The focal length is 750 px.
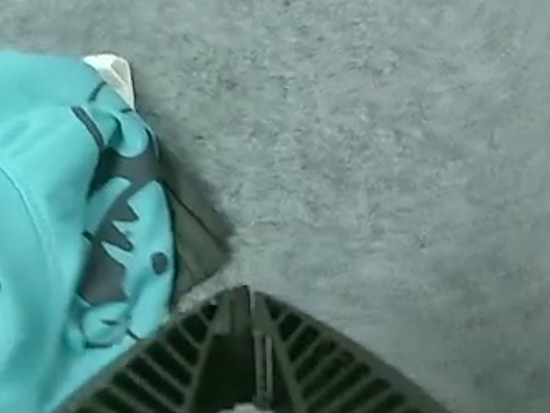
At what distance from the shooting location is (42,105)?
322 mm

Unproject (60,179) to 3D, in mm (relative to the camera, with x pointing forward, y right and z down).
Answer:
(300, -85, -11)

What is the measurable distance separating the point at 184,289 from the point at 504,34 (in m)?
0.240

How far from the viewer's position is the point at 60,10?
1.351ft

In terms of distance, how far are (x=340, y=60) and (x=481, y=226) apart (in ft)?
0.393

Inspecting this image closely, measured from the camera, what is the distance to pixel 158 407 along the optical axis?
103 millimetres

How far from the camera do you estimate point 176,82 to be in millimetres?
401

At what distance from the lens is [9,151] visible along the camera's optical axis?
11.72 inches

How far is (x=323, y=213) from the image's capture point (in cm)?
37.8

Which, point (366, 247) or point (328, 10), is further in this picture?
point (328, 10)

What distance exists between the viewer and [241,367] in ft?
0.404

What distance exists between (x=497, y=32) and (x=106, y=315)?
0.901ft

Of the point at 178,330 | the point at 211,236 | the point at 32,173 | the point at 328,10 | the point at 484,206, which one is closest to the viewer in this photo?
the point at 178,330

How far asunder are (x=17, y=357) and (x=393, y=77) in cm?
24.3

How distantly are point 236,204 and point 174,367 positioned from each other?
265mm

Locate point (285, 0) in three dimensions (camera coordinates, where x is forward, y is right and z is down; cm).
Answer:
(42.8, 0.6, -11.9)

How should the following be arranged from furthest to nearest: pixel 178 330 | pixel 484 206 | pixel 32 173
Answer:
pixel 484 206
pixel 32 173
pixel 178 330

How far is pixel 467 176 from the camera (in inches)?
15.52

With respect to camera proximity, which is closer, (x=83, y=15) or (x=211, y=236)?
(x=211, y=236)

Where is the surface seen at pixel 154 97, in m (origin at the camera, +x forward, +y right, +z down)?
(0.397, -0.064, -0.058)

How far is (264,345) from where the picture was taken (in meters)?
0.121

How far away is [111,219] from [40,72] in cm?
7.4

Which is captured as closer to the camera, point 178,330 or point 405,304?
point 178,330
